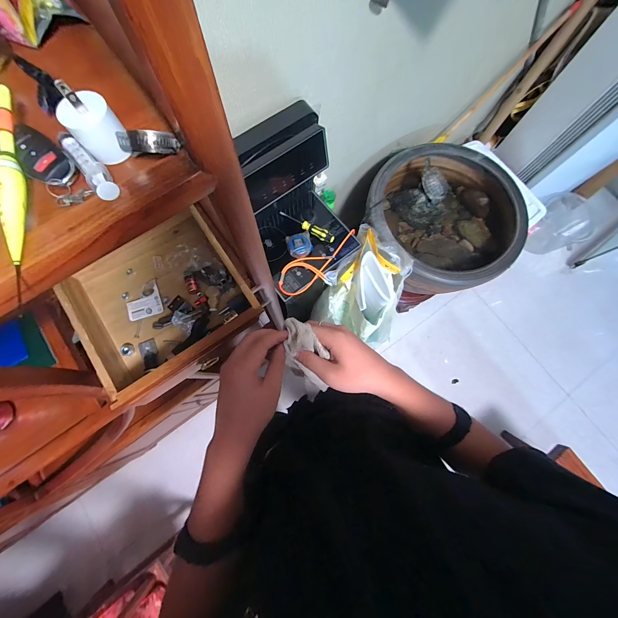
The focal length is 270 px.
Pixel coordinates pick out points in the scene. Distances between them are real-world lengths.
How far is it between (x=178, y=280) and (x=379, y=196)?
821mm

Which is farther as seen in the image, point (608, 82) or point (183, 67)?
point (608, 82)

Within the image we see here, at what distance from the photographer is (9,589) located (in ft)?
3.907

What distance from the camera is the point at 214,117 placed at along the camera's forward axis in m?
0.184

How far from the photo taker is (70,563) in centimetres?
125.4

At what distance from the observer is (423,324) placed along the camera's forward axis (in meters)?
1.527

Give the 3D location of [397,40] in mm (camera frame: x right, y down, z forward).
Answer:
(229, -693, 688)

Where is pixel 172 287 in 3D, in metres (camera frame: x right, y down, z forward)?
(-0.231, -0.036, 0.451)

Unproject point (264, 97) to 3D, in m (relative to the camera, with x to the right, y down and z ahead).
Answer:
(-0.103, -0.490, 0.619)

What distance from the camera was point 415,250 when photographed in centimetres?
113.9

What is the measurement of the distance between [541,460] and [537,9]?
1460 millimetres

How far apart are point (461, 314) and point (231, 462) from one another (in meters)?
1.625

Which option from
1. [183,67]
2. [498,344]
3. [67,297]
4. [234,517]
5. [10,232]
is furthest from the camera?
[498,344]

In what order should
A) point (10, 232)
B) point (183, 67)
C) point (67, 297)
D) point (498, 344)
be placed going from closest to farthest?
1. point (183, 67)
2. point (10, 232)
3. point (67, 297)
4. point (498, 344)

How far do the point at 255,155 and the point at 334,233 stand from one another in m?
0.364

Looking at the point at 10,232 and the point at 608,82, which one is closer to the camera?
the point at 10,232

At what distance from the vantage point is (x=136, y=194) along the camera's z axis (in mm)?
208

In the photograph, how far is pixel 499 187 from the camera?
109.3 cm

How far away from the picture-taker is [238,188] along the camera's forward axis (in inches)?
10.09

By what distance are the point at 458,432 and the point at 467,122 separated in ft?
6.068

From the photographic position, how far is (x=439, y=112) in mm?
1133

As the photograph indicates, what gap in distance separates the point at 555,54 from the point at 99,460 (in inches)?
90.19

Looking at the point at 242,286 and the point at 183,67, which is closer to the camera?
the point at 183,67
